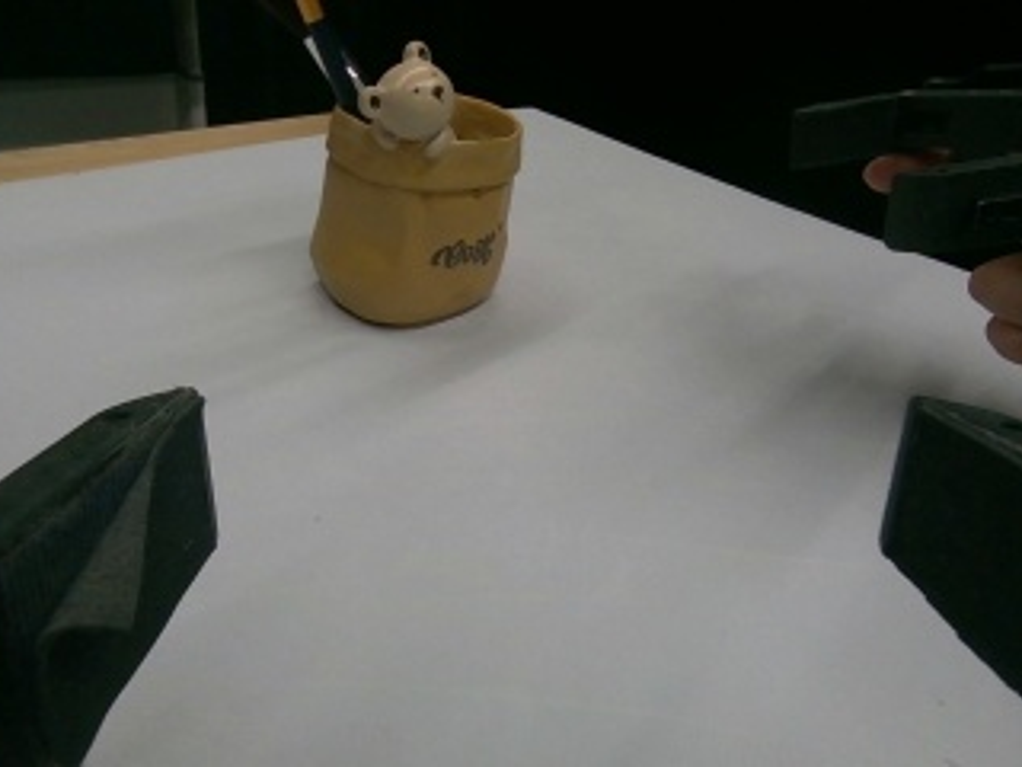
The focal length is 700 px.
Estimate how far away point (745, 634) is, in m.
0.192
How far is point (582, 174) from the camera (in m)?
0.492
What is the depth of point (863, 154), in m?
0.281
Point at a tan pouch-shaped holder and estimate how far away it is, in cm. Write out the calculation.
Position in the image: (413, 218)
Opposite edges: (324, 195), (504, 223)
Span in the image = √((504 - 324)² + (223 - 195)²) = 182 px
Physical span ≈ 7.3 cm
Distance from the camera = focal length · physical span / span in the image = 700 · 7.3 / 182 = 28.1 cm
